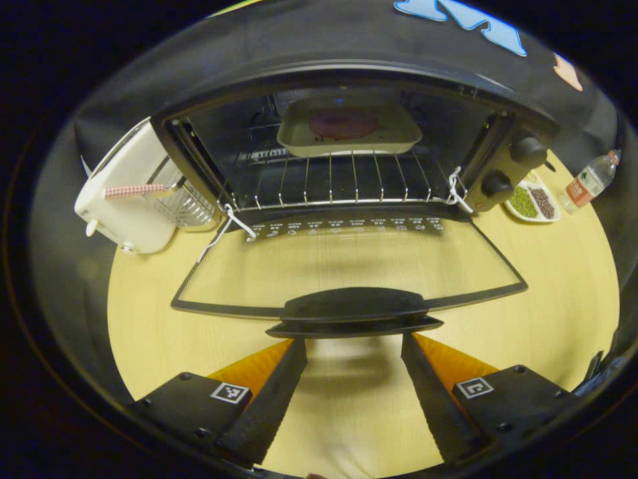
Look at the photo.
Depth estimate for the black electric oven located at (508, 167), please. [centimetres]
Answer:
Approx. 12.8cm.
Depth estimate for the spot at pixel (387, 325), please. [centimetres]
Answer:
Approx. 10.5cm.
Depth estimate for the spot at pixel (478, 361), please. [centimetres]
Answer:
Approx. 7.1cm.
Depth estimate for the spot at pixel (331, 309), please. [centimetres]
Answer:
Approx. 10.8cm.
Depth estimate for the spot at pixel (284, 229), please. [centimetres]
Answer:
Approx. 23.7cm.
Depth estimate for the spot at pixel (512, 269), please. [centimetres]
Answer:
Approx. 17.0cm.
